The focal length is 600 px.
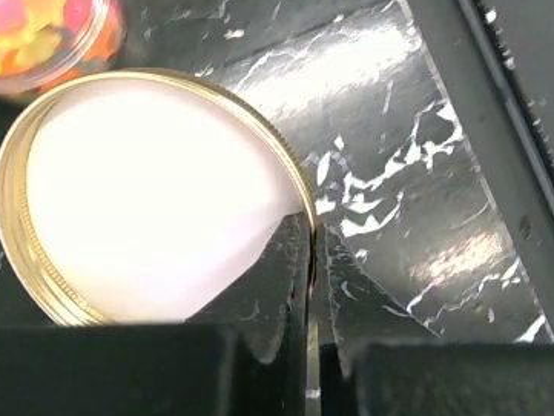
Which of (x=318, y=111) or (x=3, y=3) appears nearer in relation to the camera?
(x=3, y=3)

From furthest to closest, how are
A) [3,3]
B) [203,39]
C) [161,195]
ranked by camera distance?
[203,39] → [3,3] → [161,195]

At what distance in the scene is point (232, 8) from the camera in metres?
0.303

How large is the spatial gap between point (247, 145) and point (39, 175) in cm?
5.7

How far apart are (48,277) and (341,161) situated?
0.175m

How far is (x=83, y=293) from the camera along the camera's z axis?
6.81 inches

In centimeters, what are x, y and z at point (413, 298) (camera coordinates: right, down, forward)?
(7.3, 4.7, 31.6)

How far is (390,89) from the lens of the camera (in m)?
0.311

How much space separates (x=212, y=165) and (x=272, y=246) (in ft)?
0.113

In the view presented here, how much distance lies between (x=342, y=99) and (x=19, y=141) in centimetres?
18.9

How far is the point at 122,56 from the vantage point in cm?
30.1

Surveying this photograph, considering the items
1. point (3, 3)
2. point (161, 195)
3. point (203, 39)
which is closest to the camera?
point (161, 195)

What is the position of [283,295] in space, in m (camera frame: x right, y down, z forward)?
(0.001, 0.013, 0.094)

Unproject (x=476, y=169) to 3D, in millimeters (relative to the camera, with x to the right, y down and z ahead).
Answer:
(108, -21, 316)

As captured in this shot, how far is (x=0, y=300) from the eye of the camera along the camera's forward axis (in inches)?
11.89

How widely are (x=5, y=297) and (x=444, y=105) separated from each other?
24.1 cm

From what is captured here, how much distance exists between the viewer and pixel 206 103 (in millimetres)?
139

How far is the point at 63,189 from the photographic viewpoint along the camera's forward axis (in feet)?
0.524

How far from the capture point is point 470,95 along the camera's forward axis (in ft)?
1.044

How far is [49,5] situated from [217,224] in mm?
161

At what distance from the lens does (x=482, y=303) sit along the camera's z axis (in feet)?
1.047

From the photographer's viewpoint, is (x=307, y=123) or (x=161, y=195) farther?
(x=307, y=123)

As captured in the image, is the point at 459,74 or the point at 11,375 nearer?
the point at 11,375
